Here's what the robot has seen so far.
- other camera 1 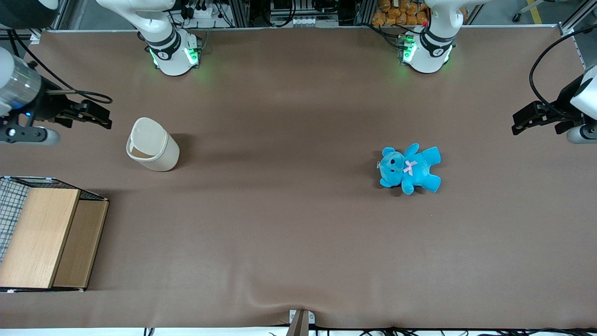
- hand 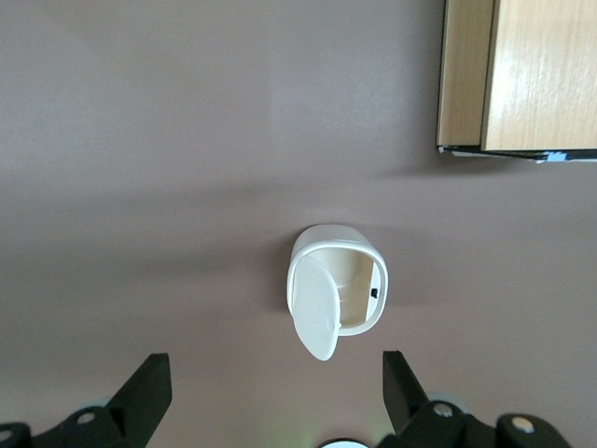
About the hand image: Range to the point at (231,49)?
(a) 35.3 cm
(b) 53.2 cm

b

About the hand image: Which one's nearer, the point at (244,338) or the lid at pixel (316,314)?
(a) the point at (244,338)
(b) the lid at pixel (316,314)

b

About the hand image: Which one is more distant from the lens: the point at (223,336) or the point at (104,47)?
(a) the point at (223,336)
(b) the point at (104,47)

a

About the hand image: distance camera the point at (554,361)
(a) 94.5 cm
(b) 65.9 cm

b

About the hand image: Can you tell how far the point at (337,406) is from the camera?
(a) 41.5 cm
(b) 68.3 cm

b

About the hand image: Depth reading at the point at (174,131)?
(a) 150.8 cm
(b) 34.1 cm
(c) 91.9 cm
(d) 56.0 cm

d

